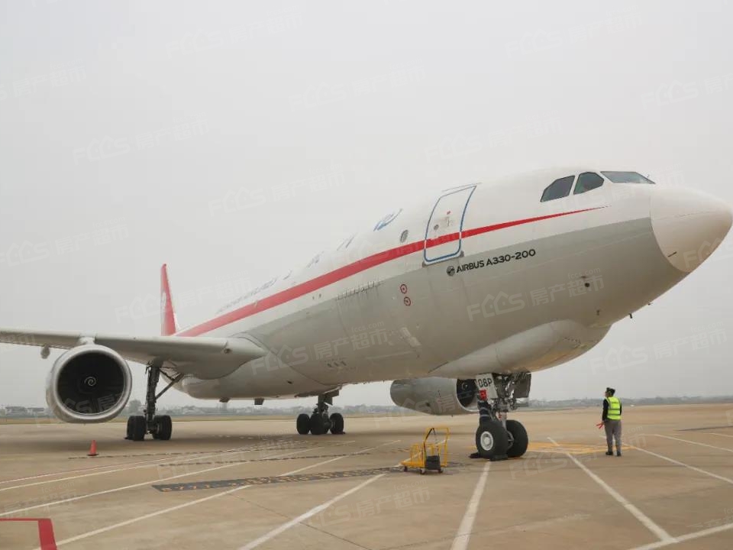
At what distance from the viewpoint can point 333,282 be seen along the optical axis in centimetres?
1258

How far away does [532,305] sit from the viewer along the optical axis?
29.6ft

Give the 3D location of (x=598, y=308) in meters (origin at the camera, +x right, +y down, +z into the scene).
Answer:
(3.31, 0.48, 8.77)

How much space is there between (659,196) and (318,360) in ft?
26.4

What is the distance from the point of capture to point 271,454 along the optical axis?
1221 centimetres

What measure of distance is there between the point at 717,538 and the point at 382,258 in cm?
744

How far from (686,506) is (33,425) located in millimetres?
47355

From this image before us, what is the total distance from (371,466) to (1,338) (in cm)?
974

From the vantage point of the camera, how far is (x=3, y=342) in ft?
48.4

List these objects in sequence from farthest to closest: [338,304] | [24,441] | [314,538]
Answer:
[24,441] > [338,304] > [314,538]

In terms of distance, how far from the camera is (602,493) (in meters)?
6.54

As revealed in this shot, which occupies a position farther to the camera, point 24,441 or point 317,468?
point 24,441

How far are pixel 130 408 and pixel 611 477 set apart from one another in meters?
58.6

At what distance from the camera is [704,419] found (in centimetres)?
3109

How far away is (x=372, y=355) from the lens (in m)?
12.1

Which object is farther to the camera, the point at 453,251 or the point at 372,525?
the point at 453,251

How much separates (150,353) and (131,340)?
1236mm

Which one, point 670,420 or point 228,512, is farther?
point 670,420

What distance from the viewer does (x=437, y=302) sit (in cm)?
1001

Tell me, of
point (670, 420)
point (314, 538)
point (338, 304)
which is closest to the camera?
point (314, 538)

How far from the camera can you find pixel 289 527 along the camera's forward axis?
16.1 ft

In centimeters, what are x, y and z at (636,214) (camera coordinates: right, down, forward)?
(358, -80, 812)

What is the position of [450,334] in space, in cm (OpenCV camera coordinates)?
(138, 98, 1014)
